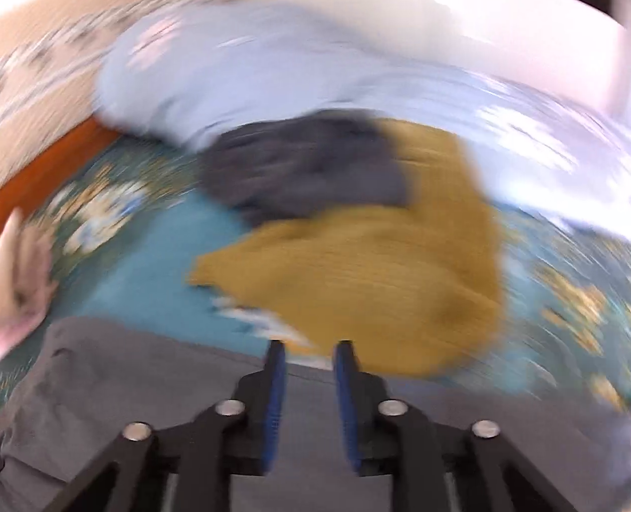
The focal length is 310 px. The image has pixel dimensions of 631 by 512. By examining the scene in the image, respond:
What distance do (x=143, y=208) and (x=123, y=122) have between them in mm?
415

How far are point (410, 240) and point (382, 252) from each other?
33 millimetres

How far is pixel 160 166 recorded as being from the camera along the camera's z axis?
2.061 feet

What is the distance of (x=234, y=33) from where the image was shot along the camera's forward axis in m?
0.603

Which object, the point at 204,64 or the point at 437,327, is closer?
the point at 437,327

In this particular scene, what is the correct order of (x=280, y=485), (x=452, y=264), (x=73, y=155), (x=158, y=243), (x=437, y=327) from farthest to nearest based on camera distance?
(x=73, y=155)
(x=158, y=243)
(x=452, y=264)
(x=437, y=327)
(x=280, y=485)

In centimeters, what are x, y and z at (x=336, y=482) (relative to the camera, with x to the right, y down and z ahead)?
(1.8, 18.0, 19.7)

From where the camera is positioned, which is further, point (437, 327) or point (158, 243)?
point (158, 243)

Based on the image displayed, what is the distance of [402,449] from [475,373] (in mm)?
252

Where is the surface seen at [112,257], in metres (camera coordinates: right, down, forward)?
(-0.337, -0.001, 0.434)

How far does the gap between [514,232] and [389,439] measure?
16.91 inches

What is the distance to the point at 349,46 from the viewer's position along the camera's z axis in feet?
2.653

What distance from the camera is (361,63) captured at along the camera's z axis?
0.713 metres

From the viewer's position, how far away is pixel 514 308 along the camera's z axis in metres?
0.306

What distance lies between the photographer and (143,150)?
70.8cm

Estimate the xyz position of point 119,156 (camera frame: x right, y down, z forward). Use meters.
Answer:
(-0.549, -0.286, 0.709)

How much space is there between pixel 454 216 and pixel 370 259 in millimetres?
137

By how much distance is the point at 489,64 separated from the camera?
1.146 metres

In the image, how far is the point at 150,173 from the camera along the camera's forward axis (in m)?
0.611

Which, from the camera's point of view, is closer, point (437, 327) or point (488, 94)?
point (437, 327)

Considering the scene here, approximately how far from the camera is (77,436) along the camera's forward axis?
209 mm

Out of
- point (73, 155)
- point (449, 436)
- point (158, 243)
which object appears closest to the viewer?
point (449, 436)

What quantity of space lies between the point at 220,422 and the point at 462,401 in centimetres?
24.0
